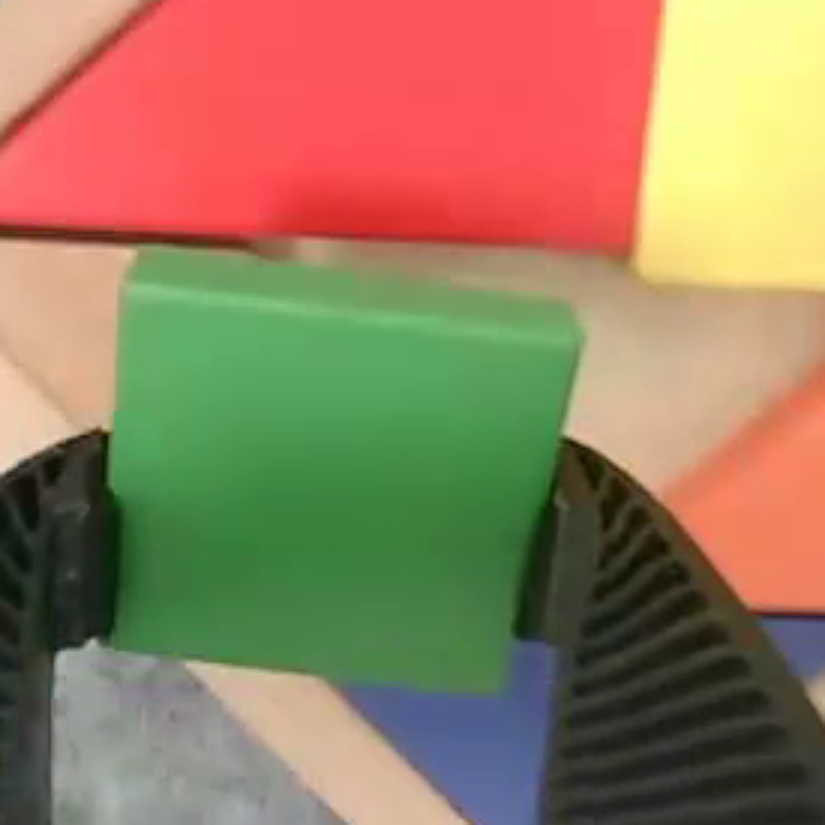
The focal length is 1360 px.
Compare the depth of the large red triangle and the green square; which is closer to the camera? Reply in plain English.
Answer:
The green square is closer to the camera.
Judging by the image, how wide do you think the green square is? Reply in plain English.
Answer:
Somewhere near 3.7 centimeters.
